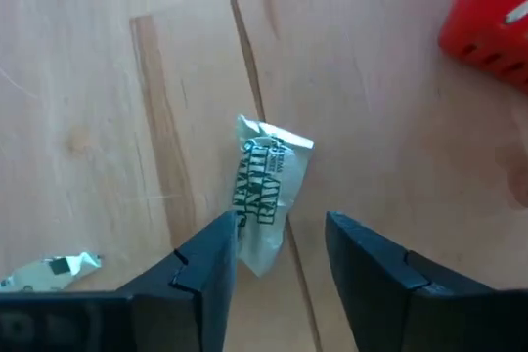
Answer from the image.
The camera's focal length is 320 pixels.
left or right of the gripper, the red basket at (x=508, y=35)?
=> right
